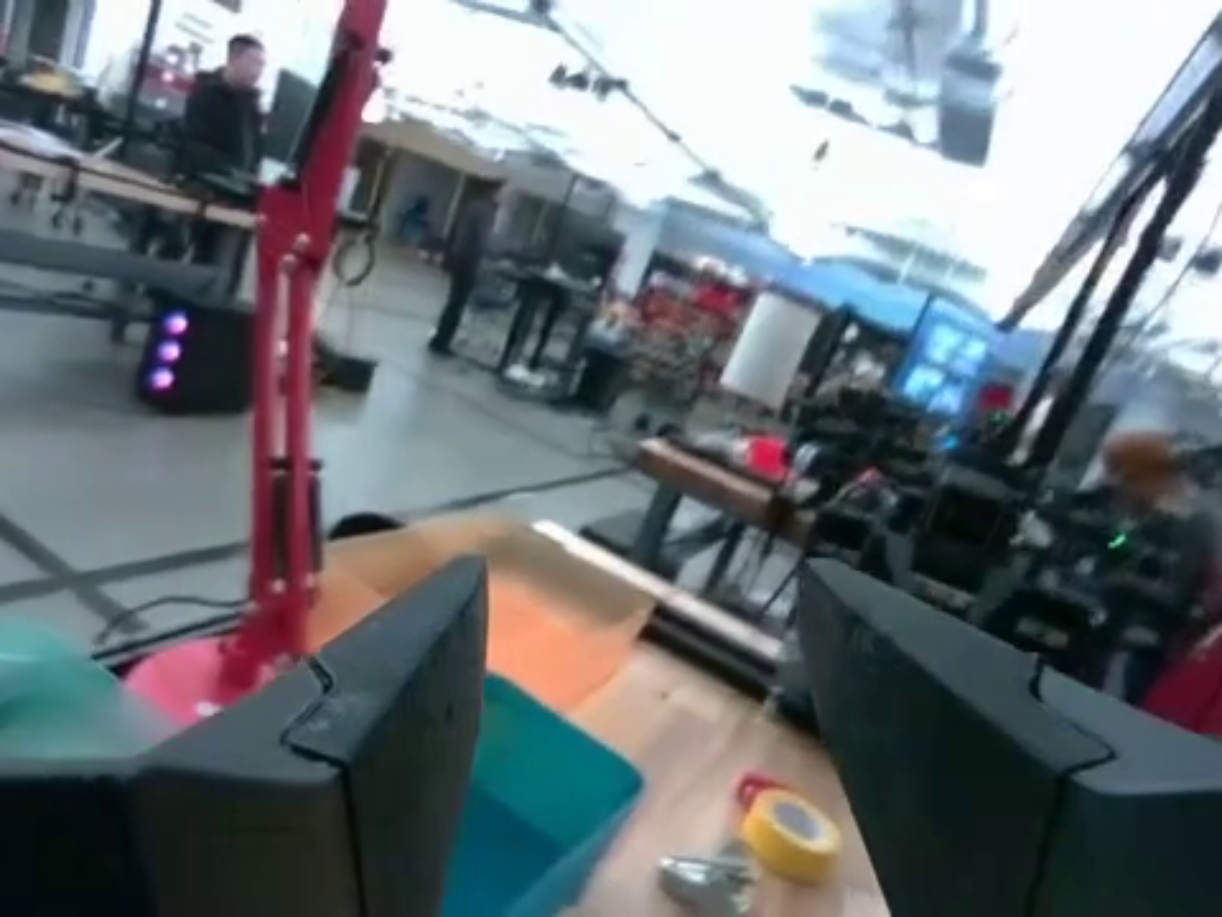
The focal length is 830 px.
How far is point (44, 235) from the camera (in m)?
3.070
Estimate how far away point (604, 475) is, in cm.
443.1
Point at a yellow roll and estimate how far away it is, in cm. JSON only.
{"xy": [787, 831], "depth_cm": 54.6}
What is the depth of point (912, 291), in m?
4.612
